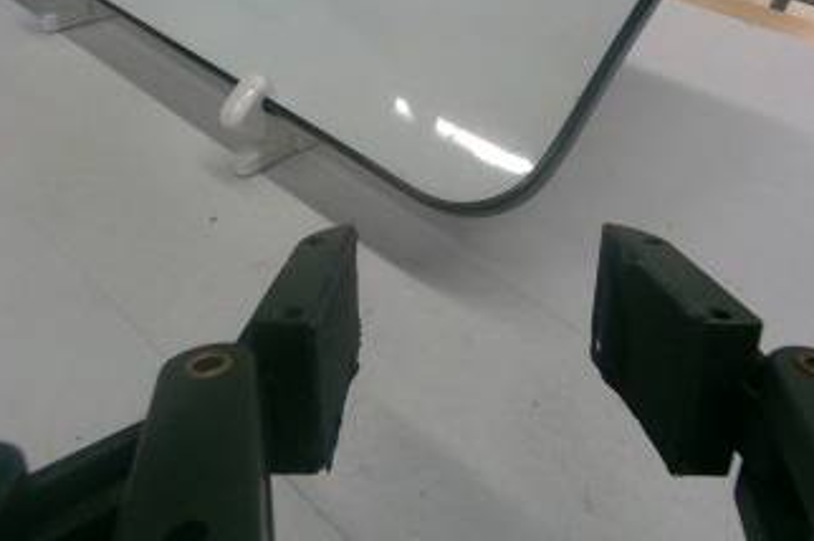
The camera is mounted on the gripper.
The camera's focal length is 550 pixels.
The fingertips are 0.064m off the work surface.
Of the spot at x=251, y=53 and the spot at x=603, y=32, the spot at x=251, y=53 is lower.
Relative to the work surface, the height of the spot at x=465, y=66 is 0.058m.
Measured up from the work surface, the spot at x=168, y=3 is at 0.040m.
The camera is 0.149m above the work surface.
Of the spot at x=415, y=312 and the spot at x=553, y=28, the spot at x=415, y=312 is lower.
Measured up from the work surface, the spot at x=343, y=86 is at 0.042m.
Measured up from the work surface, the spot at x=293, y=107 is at 0.032m.
